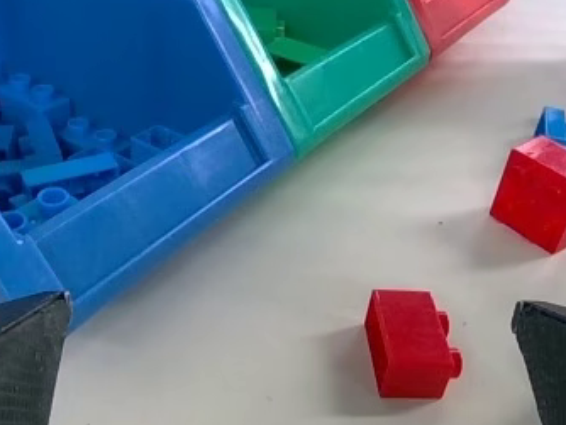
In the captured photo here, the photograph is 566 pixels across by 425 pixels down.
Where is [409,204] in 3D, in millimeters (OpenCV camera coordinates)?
(52, -3, 283)

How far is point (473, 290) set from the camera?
24.2 cm

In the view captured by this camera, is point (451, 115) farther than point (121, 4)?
Yes

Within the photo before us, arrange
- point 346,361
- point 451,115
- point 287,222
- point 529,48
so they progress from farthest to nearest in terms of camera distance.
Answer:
point 529,48 > point 451,115 > point 287,222 > point 346,361

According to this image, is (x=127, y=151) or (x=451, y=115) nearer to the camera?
(x=127, y=151)

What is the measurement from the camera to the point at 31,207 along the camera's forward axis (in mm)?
198

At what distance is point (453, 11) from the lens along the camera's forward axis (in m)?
0.363

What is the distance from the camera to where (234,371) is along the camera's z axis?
0.669ft

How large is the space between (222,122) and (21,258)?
3.43 inches

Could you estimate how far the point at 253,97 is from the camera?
24.1 cm

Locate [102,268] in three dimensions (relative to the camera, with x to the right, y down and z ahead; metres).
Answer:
(-0.052, 0.016, 0.188)

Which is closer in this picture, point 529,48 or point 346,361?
point 346,361

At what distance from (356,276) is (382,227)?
0.033 meters

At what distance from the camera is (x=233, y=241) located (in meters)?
0.255

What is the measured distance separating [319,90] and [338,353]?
111mm

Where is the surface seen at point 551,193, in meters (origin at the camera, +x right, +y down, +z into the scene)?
(0.099, -0.006, 0.254)

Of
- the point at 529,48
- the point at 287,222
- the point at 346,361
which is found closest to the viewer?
the point at 346,361

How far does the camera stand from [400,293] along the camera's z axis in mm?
211

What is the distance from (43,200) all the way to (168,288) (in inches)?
2.24

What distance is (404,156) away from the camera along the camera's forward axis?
31.1 centimetres

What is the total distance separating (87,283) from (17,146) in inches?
4.29

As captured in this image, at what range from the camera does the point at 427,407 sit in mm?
197

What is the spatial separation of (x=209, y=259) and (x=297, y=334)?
0.048 meters
